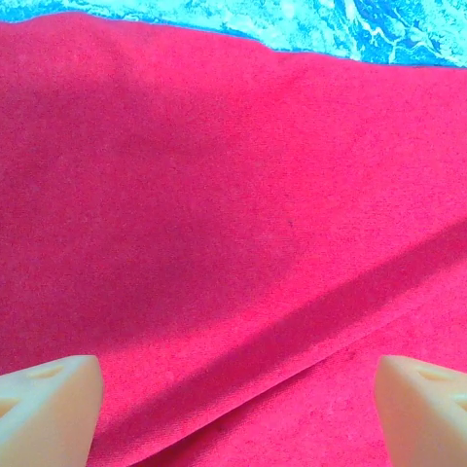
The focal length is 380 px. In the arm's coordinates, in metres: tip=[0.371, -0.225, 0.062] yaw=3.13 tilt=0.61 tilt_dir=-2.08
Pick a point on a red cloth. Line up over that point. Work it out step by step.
Red cloth: pixel (234, 219)
Going straight down, the gripper lands at: (198, 343)
Gap right in the image ~ 0.013 m
Gap up in the image ~ 0.044 m
Image right, in the arm's axes = (cos(yaw), sin(yaw)) = (cos(3.13), sin(3.13)) = (-1.000, 0.012)
Image up, in the arm's axes = (-sin(yaw), cos(yaw)) = (-0.012, -1.000)
Move = gap right * image right + gap up * image up = 0.013 * (-1.000, 0.012) + 0.044 * (-0.012, -1.000) = (-0.014, -0.044) m
Goal = tip + move = (0.371, -0.225) + (-0.014, -0.044) = (0.357, -0.269) m
Length of the move = sqrt((-0.014)**2 + (-0.044)**2) = 0.046 m
Lined up before the move (within 0.02 m)? 0.046 >= 0.02, so no
